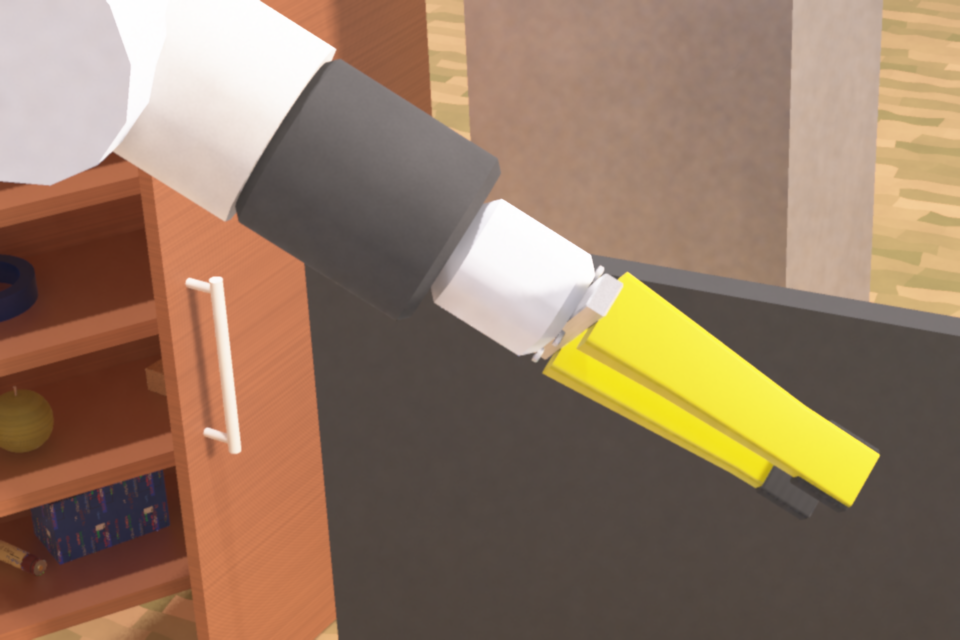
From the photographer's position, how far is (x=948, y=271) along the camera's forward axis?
9.170ft

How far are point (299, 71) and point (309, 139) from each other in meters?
0.02

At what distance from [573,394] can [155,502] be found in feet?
3.56

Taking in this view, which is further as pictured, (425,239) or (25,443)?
(25,443)

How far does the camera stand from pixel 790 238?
1820mm

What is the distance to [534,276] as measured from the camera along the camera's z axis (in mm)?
612

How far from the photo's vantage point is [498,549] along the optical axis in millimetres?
1389

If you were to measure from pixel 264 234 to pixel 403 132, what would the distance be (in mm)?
50

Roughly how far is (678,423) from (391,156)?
0.397 ft

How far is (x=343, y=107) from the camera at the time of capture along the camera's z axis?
0.61 meters

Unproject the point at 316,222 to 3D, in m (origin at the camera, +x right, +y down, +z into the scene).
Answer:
(-0.045, -0.027, 0.612)

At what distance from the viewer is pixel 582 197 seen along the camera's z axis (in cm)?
187.8

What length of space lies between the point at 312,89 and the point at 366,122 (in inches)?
0.68

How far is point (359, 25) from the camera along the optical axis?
6.579 feet

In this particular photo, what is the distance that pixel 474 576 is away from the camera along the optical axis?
1408 mm

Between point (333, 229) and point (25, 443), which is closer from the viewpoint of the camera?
point (333, 229)

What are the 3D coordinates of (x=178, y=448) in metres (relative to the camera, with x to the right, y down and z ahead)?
(-0.260, 0.111, 1.926)

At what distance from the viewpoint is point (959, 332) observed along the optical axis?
118.4 centimetres

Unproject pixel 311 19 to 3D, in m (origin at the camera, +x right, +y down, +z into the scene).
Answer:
(-0.146, -0.261, 1.940)

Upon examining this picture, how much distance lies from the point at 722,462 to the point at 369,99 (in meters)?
0.15
